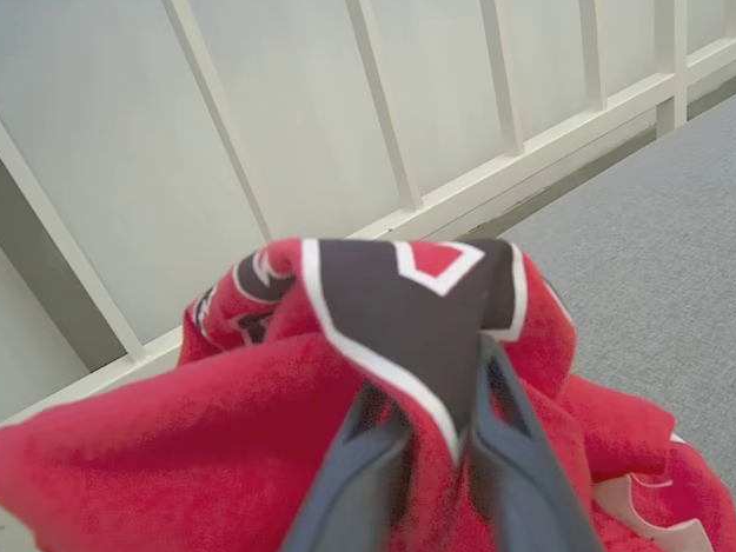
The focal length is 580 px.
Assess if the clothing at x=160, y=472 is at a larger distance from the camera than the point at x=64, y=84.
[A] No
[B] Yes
A
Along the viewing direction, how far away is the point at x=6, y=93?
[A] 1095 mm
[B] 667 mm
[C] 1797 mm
B
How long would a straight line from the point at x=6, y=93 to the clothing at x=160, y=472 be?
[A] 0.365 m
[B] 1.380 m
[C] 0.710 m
C
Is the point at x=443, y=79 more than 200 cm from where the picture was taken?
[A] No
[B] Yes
A
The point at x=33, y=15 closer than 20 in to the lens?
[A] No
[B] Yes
A
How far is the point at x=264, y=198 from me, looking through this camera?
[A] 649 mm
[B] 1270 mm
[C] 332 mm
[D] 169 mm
A
